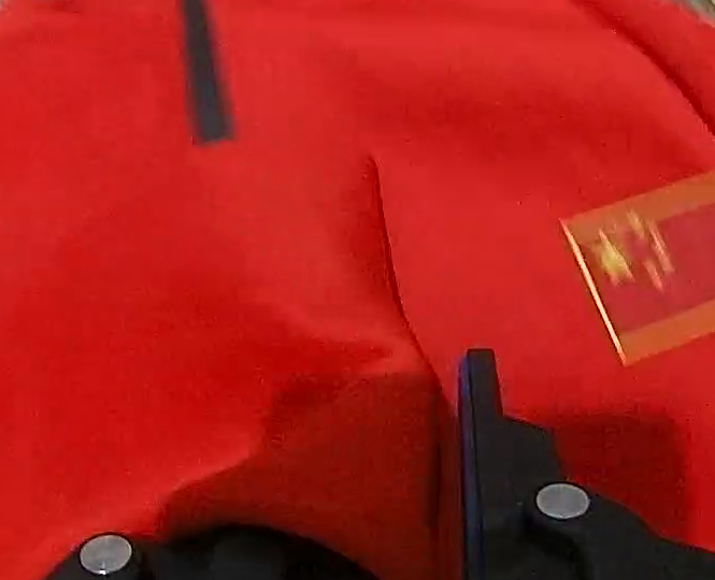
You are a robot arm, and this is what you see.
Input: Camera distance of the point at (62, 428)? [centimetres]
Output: 15.2 centimetres
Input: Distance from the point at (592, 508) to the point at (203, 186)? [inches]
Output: 5.0 inches
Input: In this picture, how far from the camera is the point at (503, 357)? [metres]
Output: 0.156 metres
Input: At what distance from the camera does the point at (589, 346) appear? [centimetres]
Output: 15.6 centimetres
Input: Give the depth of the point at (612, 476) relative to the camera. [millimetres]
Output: 146 millimetres
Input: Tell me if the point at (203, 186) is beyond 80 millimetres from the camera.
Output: Yes
